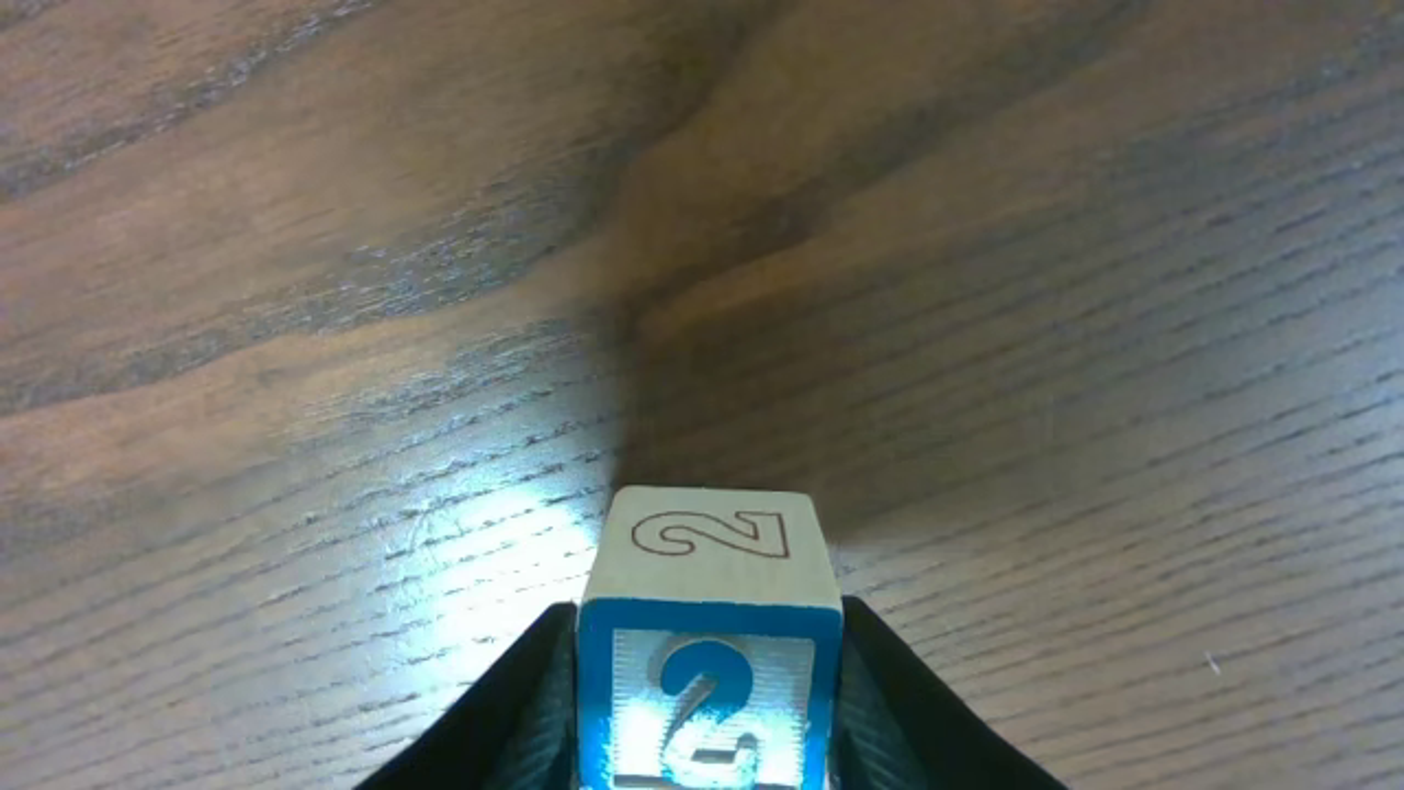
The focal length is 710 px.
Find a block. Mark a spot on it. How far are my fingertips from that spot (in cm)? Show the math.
Where the fingertips would meet: at (694, 653), depth ≈ 9.5 cm
Block: at (709, 633), depth ≈ 8.0 cm
Ahead = object depth - fingertip depth = 8.0 - 9.5 = -1.5 cm
Right of the fingertips ≈ 0.2 cm
Down from the fingertips ≈ -0.8 cm
Total distance = √(ahead² + right² + down²) = √((-1.5)² + 0.2² + (-0.8)²) = 1.7 cm
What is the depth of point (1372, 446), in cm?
10.4
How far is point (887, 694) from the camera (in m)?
0.069
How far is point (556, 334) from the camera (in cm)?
10.3
